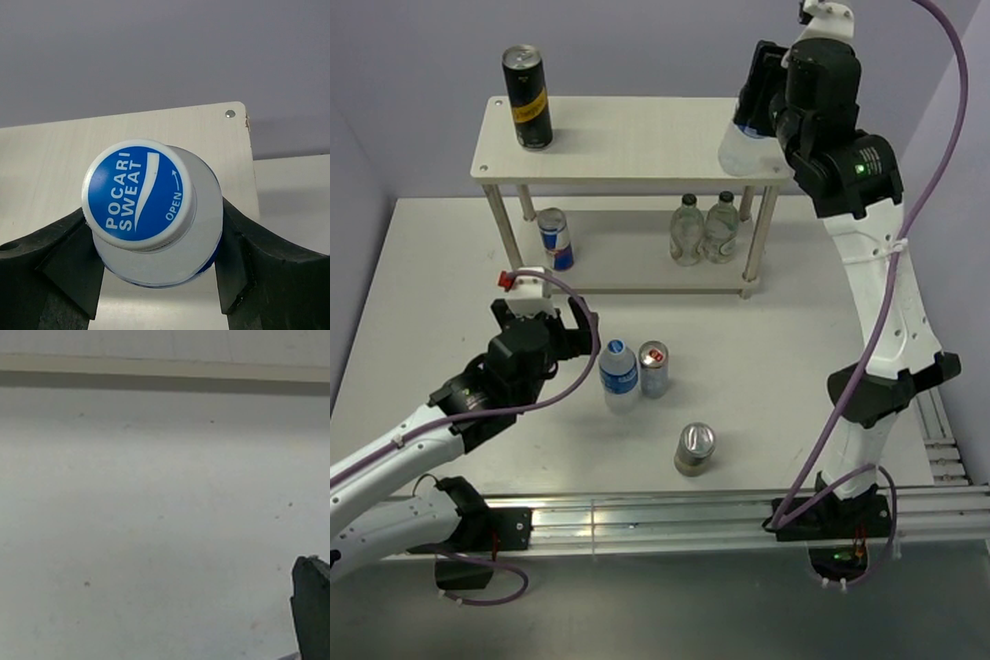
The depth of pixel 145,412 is 0.415 m.
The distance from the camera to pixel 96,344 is 0.348 m.
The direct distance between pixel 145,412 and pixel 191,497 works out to 0.066 m.
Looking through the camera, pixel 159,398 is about 0.422 m away.
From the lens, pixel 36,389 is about 0.400 m away.
